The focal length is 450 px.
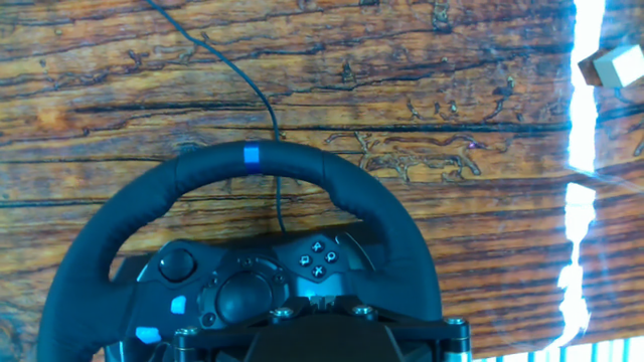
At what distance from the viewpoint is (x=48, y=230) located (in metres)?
0.477

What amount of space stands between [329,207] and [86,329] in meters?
0.258

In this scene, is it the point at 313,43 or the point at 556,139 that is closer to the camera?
the point at 313,43

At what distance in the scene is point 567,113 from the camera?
48.9 centimetres

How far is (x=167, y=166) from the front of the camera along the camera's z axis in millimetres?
378

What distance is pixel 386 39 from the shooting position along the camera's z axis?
1.502 ft

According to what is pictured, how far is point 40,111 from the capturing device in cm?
45.0

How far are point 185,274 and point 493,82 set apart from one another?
0.356 meters

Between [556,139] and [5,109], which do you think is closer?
[5,109]

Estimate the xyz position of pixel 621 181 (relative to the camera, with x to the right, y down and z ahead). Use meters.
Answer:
(0.331, -0.007, 0.511)

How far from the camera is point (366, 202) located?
1.183 ft

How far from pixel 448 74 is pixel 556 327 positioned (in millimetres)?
331

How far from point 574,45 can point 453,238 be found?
238mm

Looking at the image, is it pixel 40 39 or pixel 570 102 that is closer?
pixel 40 39

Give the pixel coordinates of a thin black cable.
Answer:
[264,101]

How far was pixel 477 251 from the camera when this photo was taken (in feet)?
1.701

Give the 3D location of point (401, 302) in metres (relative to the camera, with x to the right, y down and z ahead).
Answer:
(0.053, 0.080, 0.318)

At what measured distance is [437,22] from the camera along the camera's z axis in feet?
1.500
